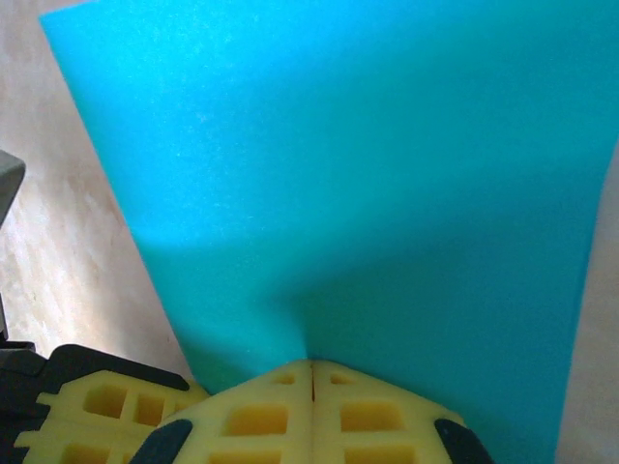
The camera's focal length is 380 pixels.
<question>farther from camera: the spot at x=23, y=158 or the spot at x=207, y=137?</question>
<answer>spot at x=23, y=158</answer>
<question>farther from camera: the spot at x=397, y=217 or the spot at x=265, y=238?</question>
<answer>spot at x=265, y=238</answer>
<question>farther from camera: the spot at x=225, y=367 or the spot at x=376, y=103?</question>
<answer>spot at x=225, y=367</answer>
